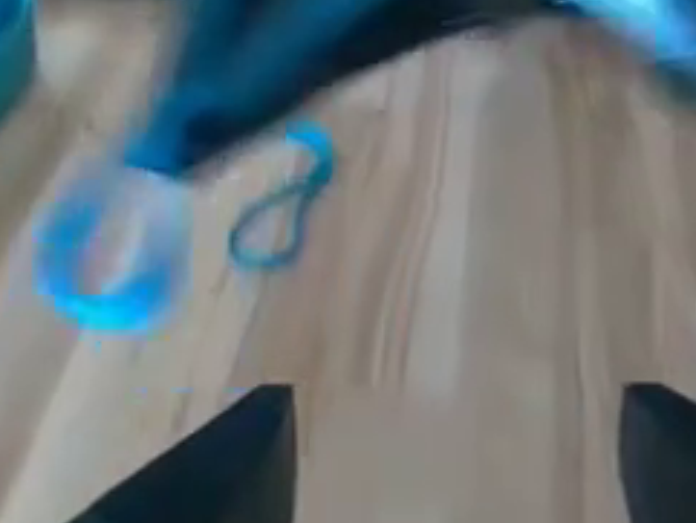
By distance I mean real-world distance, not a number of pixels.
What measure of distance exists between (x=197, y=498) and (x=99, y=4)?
481 millimetres

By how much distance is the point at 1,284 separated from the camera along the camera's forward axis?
1.184ft

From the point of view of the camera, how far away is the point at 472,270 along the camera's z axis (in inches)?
14.13

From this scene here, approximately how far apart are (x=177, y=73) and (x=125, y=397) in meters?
0.164

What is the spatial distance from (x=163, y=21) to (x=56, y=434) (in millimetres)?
264

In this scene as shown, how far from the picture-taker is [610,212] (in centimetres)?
38.0

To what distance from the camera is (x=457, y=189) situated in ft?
1.292

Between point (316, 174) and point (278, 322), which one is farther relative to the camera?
point (316, 174)

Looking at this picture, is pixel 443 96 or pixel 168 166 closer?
pixel 168 166

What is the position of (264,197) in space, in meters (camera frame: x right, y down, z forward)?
(-0.034, -0.026, 0.392)

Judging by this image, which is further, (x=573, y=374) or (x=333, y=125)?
(x=333, y=125)

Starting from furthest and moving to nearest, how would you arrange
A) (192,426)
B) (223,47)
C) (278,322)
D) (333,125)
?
(333,125) > (278,322) > (192,426) > (223,47)

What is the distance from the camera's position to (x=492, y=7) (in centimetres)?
18.2

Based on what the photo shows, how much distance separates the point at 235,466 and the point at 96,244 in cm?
30.7

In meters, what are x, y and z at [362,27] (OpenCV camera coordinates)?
(0.003, -0.045, 0.181)

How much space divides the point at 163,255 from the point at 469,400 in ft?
0.442

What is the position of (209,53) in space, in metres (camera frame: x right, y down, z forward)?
(-0.026, -0.040, 0.181)

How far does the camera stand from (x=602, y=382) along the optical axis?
12.52 inches

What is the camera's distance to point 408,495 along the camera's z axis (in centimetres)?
28.9

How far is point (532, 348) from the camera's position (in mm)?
330

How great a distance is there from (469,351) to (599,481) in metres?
0.065

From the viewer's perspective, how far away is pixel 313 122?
1.414ft

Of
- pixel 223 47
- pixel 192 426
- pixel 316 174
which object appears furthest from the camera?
pixel 316 174
